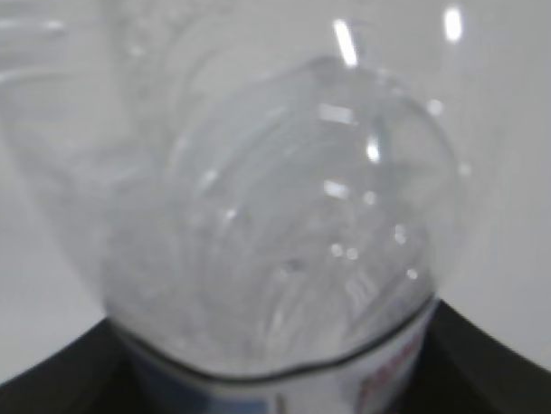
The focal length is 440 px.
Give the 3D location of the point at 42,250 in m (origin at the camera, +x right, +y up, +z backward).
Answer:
(-0.173, -0.032, -0.338)

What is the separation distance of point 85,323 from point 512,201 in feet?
1.15

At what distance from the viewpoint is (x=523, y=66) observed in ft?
0.99

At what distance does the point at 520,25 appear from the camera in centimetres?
30.1

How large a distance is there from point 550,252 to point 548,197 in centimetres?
3.6

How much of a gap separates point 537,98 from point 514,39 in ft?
0.15

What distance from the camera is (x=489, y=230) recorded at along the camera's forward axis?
304 millimetres

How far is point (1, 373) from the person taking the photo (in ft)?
1.05

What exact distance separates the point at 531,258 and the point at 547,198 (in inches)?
1.61

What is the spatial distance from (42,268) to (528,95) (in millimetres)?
370

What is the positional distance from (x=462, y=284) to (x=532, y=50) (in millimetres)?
167

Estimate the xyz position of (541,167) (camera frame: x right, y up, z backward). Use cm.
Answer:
(17.7, 2.7, -29.4)

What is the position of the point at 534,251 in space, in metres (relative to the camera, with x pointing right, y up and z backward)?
(0.169, -0.029, -0.291)

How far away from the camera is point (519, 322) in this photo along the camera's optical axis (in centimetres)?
29.0

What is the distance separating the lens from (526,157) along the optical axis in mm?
298

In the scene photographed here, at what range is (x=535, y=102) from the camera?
298 millimetres

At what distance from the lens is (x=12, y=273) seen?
31.8 cm

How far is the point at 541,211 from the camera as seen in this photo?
292mm
